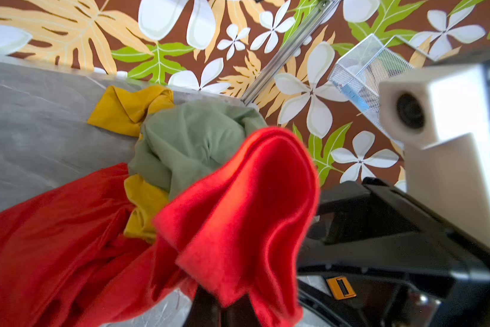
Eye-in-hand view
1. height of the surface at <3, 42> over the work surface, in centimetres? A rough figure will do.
0
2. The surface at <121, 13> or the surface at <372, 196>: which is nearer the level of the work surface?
surface at <121, 13>
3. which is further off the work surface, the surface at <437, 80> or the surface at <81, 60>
surface at <437, 80>
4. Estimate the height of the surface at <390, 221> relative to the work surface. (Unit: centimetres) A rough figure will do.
26
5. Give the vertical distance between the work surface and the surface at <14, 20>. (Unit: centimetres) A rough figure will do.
4
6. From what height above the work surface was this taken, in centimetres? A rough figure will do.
30
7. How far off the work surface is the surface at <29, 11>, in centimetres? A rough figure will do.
7
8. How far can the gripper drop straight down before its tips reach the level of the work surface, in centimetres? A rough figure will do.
22
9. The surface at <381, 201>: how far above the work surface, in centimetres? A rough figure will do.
27
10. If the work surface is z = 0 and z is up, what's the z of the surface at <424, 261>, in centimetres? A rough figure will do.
27
